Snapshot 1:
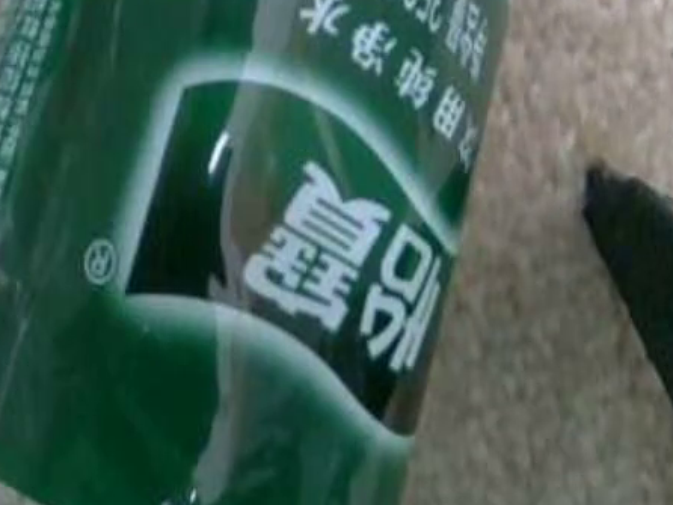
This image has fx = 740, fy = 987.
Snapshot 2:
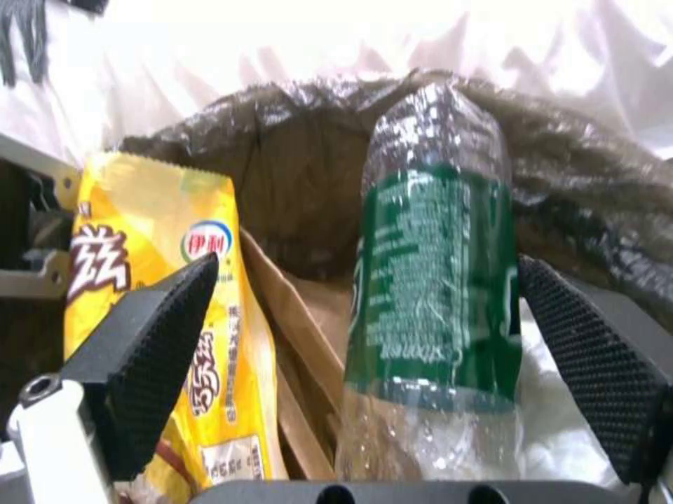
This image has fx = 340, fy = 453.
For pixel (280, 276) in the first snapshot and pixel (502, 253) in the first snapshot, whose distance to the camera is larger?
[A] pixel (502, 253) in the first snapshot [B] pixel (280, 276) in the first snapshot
A
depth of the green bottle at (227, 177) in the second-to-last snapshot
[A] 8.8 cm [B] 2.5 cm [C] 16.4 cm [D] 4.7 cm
A
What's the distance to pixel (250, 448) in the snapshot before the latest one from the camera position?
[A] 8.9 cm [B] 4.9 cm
A
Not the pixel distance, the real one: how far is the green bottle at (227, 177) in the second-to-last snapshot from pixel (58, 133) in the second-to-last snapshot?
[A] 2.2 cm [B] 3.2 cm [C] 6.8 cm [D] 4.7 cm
A
